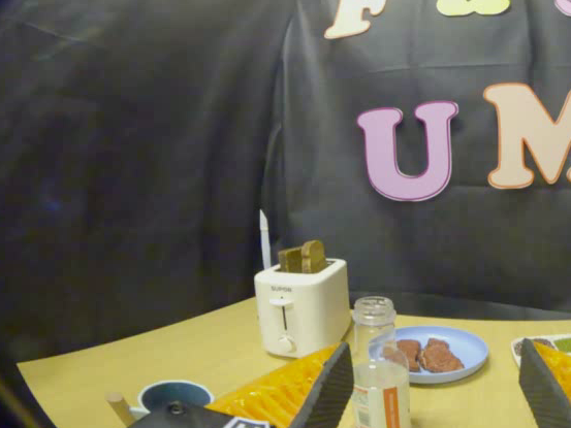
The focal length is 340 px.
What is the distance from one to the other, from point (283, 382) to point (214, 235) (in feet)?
3.088

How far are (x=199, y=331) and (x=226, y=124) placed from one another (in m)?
0.714

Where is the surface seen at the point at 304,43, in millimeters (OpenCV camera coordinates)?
(2, -769, 1221)

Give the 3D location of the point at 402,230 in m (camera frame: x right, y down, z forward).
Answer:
(0.325, 0.054, 0.908)

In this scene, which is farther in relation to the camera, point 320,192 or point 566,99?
point 320,192

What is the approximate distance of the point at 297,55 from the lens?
1243 mm

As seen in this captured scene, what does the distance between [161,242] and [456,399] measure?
787 mm

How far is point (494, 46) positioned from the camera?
28.84 inches

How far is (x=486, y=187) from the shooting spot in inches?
29.23

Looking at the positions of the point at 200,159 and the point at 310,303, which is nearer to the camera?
the point at 310,303

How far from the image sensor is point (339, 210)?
1057mm

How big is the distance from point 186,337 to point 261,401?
0.654 m

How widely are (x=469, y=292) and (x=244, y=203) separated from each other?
2.540ft

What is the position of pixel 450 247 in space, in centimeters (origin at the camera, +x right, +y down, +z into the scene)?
(42.9, 10.3, 81.0)

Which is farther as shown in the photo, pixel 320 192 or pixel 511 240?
pixel 320 192

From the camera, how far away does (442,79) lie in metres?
0.837

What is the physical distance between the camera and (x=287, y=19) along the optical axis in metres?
1.289

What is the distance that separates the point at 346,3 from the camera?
1.134 meters

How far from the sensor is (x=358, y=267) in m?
1.008

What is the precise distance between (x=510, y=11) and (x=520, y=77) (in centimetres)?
30.6

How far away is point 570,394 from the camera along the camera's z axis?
0.064 metres

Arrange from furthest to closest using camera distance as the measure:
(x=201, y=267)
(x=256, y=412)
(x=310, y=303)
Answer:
(x=201, y=267) → (x=310, y=303) → (x=256, y=412)

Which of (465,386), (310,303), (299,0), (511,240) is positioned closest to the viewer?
(465,386)
